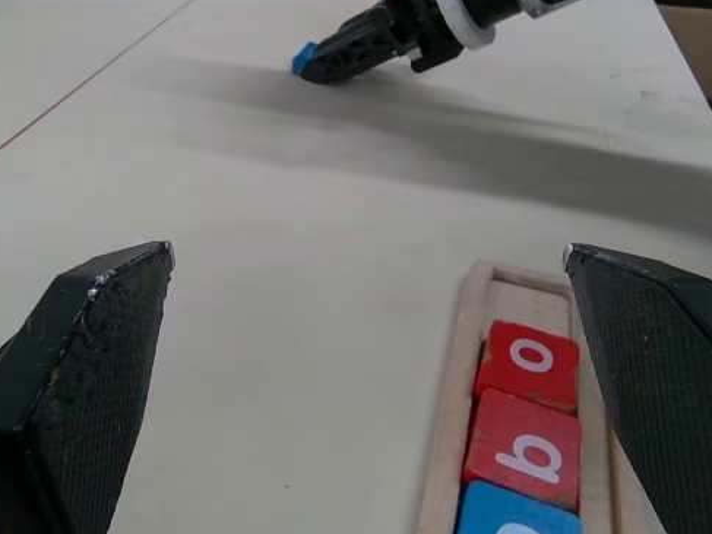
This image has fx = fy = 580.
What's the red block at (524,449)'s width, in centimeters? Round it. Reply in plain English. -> The real width of the red block at (524,449) is roughly 3 cm.
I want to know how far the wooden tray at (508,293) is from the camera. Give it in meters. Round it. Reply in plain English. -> From the lens, the wooden tray at (508,293) is about 0.23 m away.
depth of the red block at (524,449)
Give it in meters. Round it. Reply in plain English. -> The z-distance from the camera to the red block at (524,449) is 0.17 m.
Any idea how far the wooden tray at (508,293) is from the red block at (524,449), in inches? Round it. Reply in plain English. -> Measured point to point, the wooden tray at (508,293) and the red block at (524,449) are 3 in apart.
